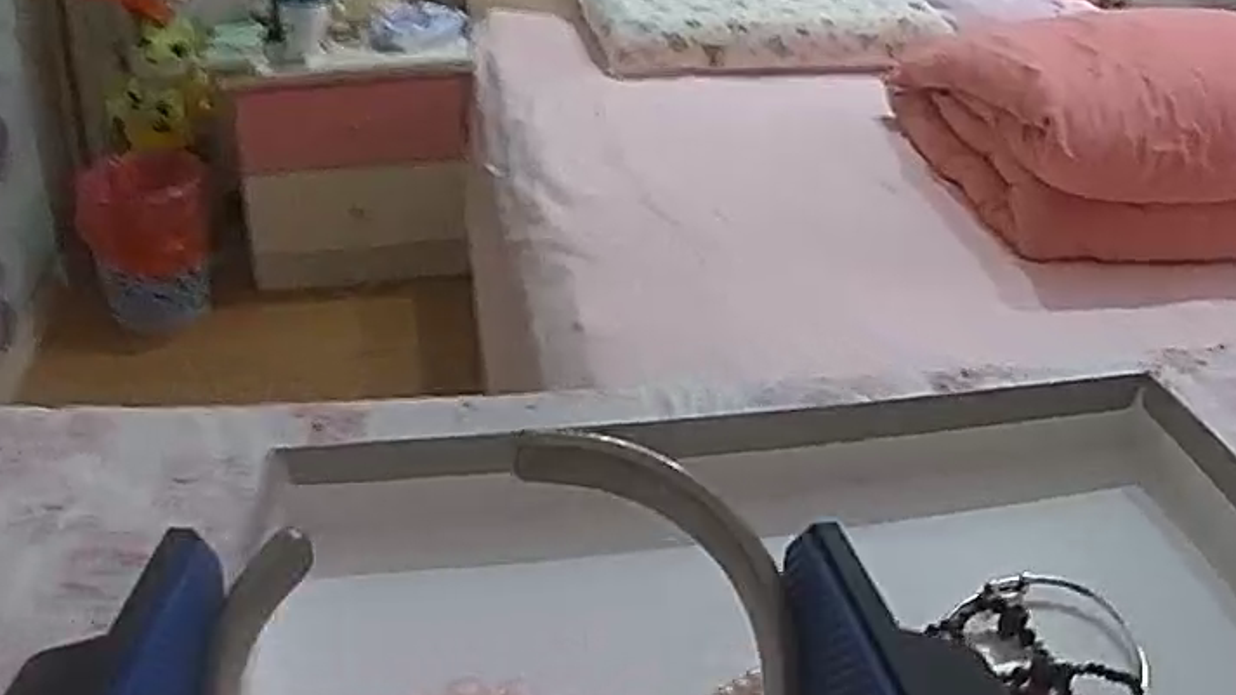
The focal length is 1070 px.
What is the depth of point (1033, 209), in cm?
117.6
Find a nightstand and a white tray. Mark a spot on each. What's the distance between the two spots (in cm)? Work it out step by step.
Nightstand: at (351, 150), depth ≈ 196.5 cm
White tray: at (457, 565), depth ≈ 32.9 cm
Difference across the image ≈ 43.4 cm
Depth difference = 196.5 − 32.9 = 163.6 cm
Straight-line distance = √(difference across the image² + depth difference²) = √(43.4² + 163.6²) = 169.3 cm
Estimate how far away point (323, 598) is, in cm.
31.7
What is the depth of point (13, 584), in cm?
32.1
